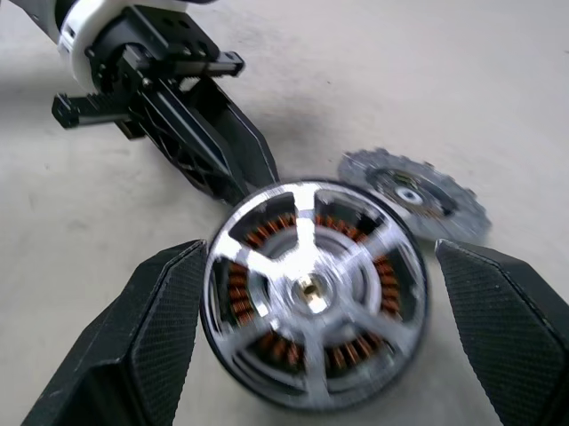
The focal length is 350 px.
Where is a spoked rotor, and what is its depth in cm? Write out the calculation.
Location: (315, 301)
Opposite edges: (304, 409), (326, 181)
Size in pixels = √((326 - 304)² + (409 - 181)²) = 229 px
True size ≈ 8.0 cm
Depth = focal length × true size / size in pixels = 350 × 8.0 / 229 = 12.2 cm
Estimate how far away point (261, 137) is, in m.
0.18
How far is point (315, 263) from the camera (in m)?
0.12
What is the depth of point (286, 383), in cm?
10.7
